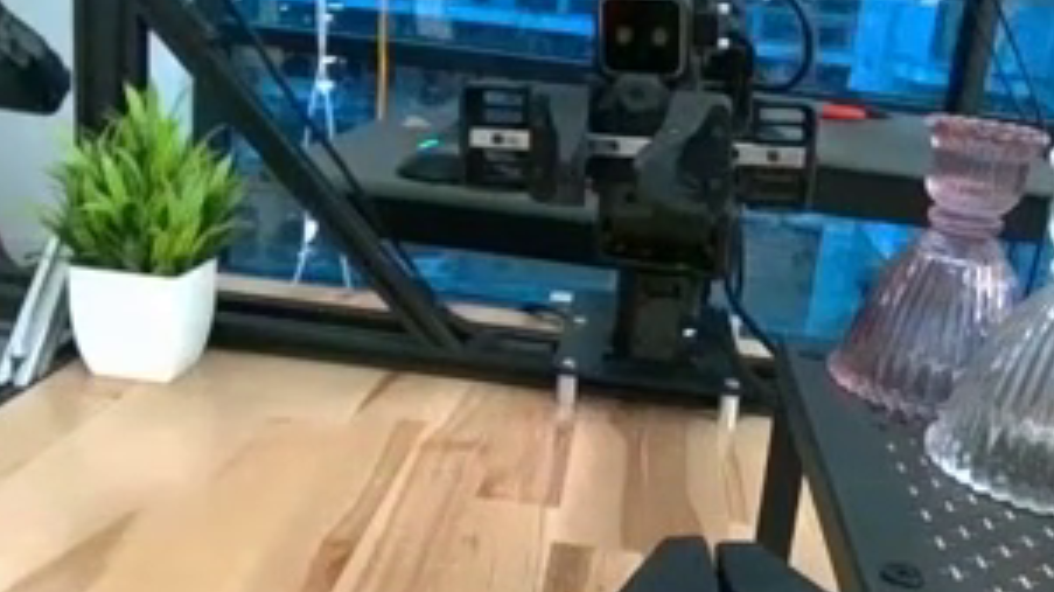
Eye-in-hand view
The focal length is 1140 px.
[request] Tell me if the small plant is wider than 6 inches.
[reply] no
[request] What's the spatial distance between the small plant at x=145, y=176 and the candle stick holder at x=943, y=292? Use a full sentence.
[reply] The 3D distance between the small plant at x=145, y=176 and the candle stick holder at x=943, y=292 comes to 19.2 inches.
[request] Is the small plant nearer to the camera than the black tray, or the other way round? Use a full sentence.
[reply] Comparing how far the black tray and the small plant are from the camera, the nearer is the black tray.
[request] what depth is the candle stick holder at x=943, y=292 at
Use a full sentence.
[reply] The distance from the camera to the candle stick holder at x=943, y=292 is 14.6 inches.
